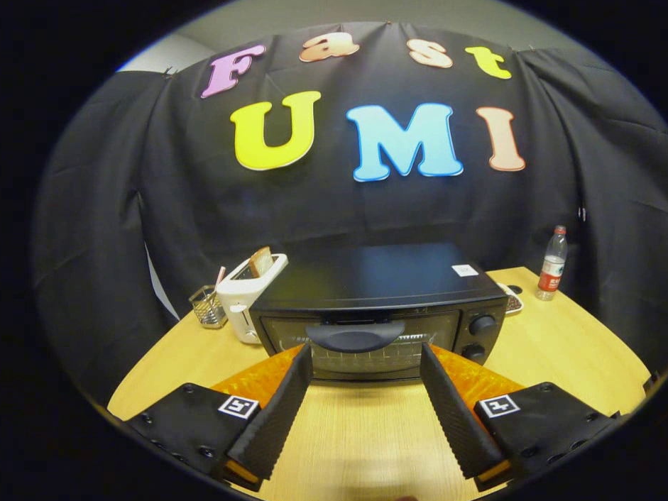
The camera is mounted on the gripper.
* **depth of the white toaster near column 244, row 296 (cm):** 37.3
* **depth at the toaster oven near column 379, row 307 (cm):** 23.1
* **Euclidean the white toaster near column 244, row 296–the toaster oven near column 379, row 307 (cm):** 25.1
